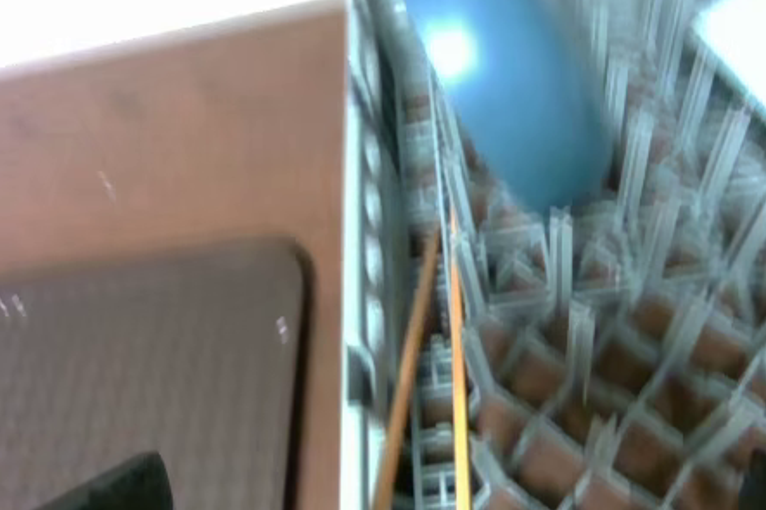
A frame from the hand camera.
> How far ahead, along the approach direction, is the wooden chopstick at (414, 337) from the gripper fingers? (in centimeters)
20.7 cm
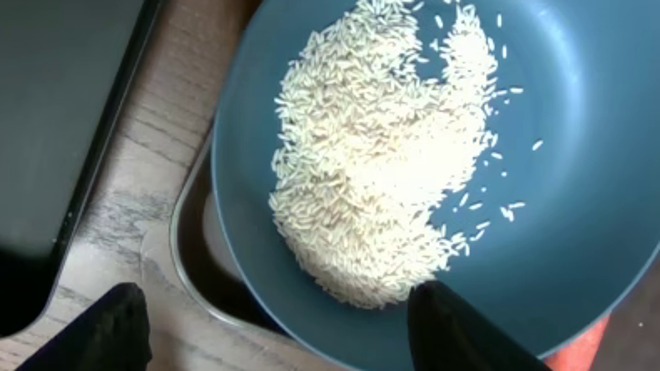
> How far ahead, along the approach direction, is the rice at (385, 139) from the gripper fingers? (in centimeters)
15.0 cm
